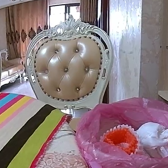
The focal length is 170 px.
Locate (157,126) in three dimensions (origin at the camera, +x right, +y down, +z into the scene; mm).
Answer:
(163, 92, 355)

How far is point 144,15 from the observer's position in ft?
1.551

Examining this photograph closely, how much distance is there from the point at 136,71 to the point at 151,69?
2.54 inches

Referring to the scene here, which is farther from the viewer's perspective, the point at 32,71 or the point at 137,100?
the point at 32,71

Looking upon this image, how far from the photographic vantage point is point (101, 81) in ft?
3.396

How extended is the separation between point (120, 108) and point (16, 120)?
26.8 centimetres

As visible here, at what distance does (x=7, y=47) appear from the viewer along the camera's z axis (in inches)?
214.61

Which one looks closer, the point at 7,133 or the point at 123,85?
the point at 7,133

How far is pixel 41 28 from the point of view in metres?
5.271

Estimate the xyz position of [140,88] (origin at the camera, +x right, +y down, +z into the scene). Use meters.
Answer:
(0.177, 0.012, 0.526)

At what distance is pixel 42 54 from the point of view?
1.071 m

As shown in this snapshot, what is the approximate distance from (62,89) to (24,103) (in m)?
0.524

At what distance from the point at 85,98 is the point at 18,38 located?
511.8cm

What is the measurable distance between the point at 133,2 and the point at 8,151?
1.939 feet

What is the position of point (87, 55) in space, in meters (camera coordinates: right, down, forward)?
(0.014, -0.171, 1.026)

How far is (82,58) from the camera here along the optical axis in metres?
1.027

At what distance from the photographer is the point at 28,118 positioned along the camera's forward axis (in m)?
0.433

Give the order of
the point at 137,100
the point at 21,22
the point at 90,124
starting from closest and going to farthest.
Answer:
the point at 90,124
the point at 137,100
the point at 21,22

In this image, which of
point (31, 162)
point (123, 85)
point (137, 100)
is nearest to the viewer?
point (31, 162)

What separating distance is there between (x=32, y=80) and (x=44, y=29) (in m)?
4.633

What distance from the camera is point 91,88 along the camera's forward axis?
105.2cm

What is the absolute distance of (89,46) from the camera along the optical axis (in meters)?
1.032

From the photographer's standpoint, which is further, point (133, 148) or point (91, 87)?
point (91, 87)
